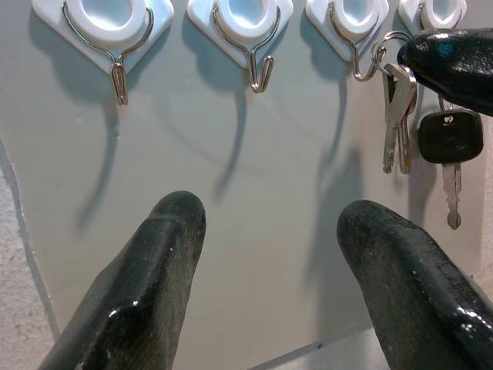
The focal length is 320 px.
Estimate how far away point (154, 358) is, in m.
0.06
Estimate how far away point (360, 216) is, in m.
0.09
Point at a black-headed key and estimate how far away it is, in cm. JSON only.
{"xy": [451, 139], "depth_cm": 19.7}
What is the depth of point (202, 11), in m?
0.15
